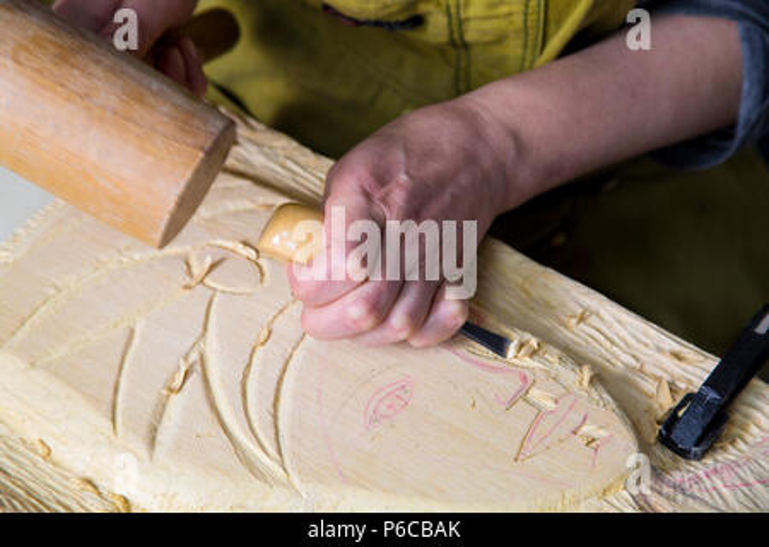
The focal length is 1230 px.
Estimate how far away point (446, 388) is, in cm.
59.0
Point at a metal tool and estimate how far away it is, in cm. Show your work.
Location: (487, 339)
Endpoints: (462, 325), (508, 351)
Size in pixels = √((508 − 462)² + (351 − 325)²) = 53 px
Physical size ≈ 2.6 cm
Depth = focal length × physical size / size in pixels = 1230 × 2.6 / 53 = 60.3 cm
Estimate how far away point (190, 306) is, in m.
0.610
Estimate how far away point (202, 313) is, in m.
0.608
